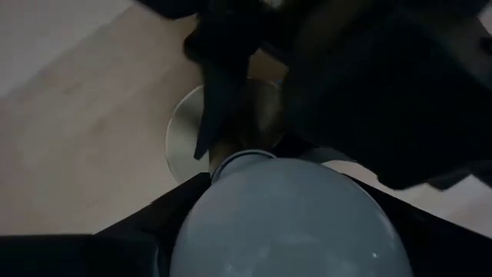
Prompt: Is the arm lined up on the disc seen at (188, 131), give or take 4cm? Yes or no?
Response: no

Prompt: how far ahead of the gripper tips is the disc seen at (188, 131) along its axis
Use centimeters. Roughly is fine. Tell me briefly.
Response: Estimated 8cm.

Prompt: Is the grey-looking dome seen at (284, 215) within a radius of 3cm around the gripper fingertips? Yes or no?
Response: no

